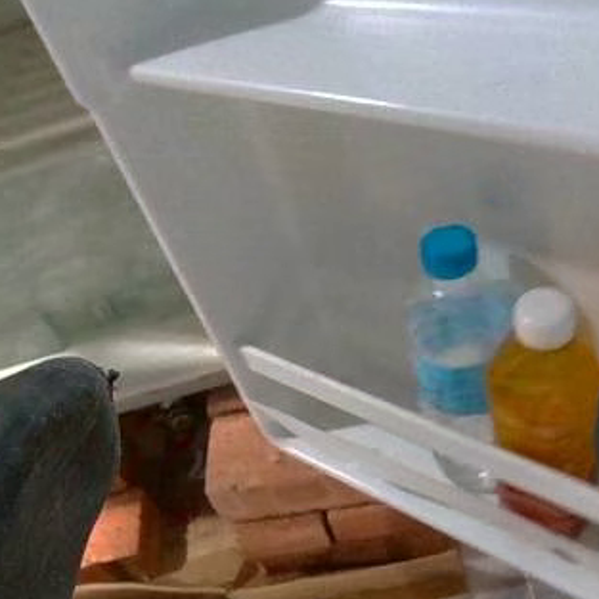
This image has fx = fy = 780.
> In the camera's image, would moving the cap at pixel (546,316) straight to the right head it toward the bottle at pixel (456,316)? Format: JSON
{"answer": "no"}
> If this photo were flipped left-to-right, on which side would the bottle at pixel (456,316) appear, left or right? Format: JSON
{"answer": "left"}
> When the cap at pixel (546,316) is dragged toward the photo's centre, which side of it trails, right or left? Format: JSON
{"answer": "right"}
